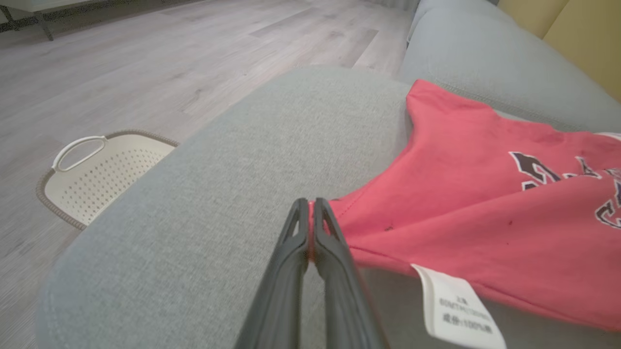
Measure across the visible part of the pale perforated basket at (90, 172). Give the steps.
Physical size ~ 22.6 cm
Edge pixels: (50, 209), (138, 130)
Apparent size = sqrt((138 - 50)**2 + (209 - 130)**2) = 118 px
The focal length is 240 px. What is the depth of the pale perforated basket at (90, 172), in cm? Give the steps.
Distance from the camera = focal length * physical size / apparent size = 240 * 22.6 / 118 = 46.0 cm
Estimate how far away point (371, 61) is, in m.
1.452
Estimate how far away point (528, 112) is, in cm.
46.7
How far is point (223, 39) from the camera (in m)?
1.404
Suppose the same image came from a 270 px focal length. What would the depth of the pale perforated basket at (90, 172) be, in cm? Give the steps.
Distance from the camera = focal length * physical size / apparent size = 270 * 22.6 / 118 = 51.7 cm
